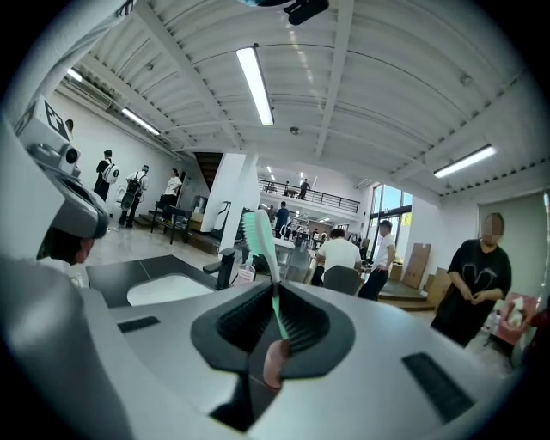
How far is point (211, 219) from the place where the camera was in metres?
3.115

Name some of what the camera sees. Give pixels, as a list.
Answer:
- toothbrush (260, 243)

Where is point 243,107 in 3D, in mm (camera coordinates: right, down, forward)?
(-547, -1898, 1785)

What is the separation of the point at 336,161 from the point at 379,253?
188.1 cm

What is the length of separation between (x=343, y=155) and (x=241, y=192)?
2248mm

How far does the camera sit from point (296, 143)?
244.0cm

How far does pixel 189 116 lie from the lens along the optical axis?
7.091 ft

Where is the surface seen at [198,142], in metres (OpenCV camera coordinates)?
(-2.133, -2.130, 2.992)

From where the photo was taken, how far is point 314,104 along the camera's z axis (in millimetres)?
1389

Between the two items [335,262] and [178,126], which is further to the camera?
[178,126]

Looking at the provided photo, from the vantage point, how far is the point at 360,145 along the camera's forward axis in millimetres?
1827

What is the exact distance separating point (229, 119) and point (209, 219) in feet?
7.634

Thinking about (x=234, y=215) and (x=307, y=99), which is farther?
(x=234, y=215)

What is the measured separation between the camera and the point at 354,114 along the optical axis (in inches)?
51.28

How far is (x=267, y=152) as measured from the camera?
2.630 metres

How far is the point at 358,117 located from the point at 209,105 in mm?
2408

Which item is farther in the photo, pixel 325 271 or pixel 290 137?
pixel 290 137

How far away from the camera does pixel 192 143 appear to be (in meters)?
3.017
